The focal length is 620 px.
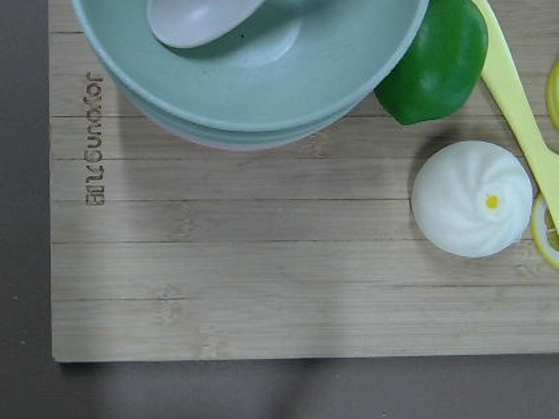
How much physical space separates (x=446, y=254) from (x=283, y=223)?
0.090 m

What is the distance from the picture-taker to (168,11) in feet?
0.845

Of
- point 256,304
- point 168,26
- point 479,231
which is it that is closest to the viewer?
point 168,26

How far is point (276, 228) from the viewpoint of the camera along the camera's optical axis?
0.331m

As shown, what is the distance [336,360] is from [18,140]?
0.216 meters

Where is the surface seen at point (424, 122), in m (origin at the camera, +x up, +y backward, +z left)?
(0.047, -0.338, -0.078)

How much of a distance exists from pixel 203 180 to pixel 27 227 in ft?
0.335

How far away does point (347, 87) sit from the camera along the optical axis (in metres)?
0.230

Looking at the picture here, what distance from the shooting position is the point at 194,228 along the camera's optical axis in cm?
32.6

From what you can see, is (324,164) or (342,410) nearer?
(324,164)

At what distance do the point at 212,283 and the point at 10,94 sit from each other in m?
0.152

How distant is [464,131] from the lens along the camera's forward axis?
0.341m

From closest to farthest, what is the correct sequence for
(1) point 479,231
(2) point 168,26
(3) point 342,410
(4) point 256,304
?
(2) point 168,26 < (1) point 479,231 < (4) point 256,304 < (3) point 342,410

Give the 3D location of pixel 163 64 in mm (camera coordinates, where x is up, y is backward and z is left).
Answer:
(61, -255, 49)

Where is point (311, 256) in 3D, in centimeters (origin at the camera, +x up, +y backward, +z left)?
(-2.5, -33.4, -1.7)

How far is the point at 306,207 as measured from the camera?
33.3 centimetres

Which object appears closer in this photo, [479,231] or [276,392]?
[479,231]

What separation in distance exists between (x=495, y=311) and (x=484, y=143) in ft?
0.308

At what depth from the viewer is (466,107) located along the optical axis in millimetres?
340

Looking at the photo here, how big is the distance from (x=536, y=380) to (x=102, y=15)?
0.306 m

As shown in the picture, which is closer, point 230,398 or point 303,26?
point 303,26

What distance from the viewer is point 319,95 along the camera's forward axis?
24.1cm

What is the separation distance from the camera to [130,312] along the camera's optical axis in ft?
1.065
